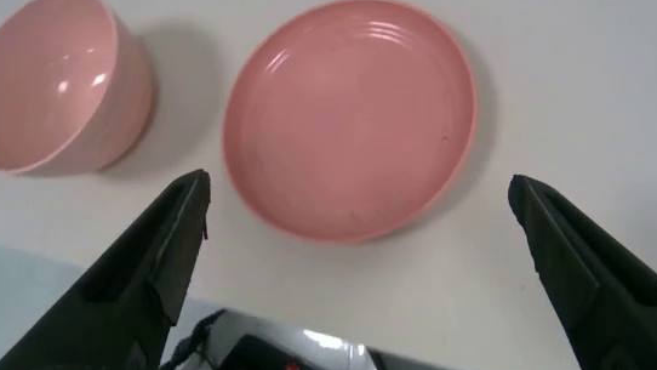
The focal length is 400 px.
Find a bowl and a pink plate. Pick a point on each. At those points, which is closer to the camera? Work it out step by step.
Bowl: at (58, 90), depth ≈ 35.5 cm
Pink plate: at (349, 124), depth ≈ 29.0 cm
Comparison: 29.0 < 35.5
Closer to the camera: pink plate
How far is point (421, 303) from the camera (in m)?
0.24
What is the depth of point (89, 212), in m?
0.34
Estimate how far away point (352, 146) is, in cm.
28.5
